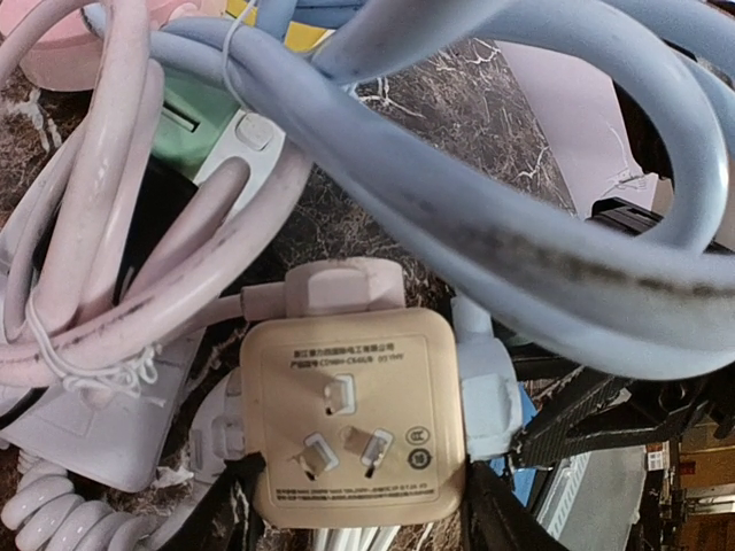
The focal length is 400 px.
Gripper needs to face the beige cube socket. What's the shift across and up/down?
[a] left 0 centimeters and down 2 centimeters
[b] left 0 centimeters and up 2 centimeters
[b]
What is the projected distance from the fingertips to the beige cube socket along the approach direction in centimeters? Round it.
1 centimeter
